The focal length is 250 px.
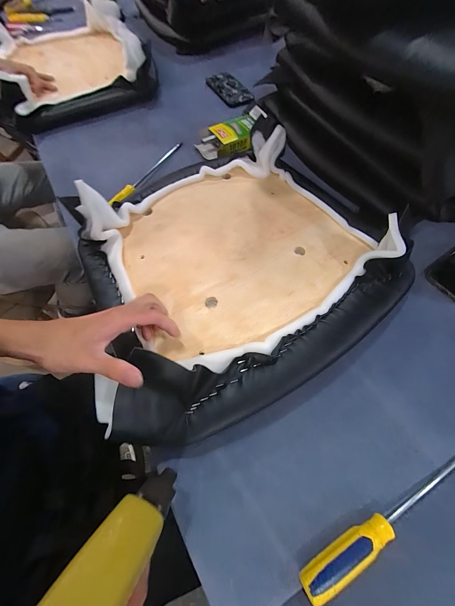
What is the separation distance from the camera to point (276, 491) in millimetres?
311

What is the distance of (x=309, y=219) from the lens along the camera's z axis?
0.465m

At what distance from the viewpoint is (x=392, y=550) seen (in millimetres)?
285

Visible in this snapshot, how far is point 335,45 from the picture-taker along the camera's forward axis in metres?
0.426

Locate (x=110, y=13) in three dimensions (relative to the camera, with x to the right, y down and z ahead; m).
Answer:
(-0.357, -0.886, 0.776)

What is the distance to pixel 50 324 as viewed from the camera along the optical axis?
0.277 meters

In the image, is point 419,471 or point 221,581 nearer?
point 221,581

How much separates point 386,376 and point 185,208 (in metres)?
0.428

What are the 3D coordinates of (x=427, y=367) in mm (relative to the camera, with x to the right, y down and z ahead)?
(292, 95, 370)

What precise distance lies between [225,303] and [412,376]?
0.952 ft

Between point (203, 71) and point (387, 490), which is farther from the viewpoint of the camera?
point (203, 71)

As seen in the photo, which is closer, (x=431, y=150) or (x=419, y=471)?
(x=419, y=471)

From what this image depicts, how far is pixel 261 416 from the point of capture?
1.144 ft

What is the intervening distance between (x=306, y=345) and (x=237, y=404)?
0.392 feet

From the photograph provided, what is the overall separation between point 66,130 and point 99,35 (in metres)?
0.449

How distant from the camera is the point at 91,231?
0.399 m

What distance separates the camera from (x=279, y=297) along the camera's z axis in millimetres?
377

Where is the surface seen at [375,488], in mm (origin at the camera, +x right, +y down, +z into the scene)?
(182, 228, 312)

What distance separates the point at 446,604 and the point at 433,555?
3.7 cm

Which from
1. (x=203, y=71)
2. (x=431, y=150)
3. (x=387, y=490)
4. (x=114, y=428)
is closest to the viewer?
(x=114, y=428)

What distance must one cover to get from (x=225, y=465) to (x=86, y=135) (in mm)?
810

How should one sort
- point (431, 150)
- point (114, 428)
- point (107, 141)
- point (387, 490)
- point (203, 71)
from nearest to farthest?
point (114, 428)
point (387, 490)
point (431, 150)
point (107, 141)
point (203, 71)

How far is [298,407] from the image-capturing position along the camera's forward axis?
352mm
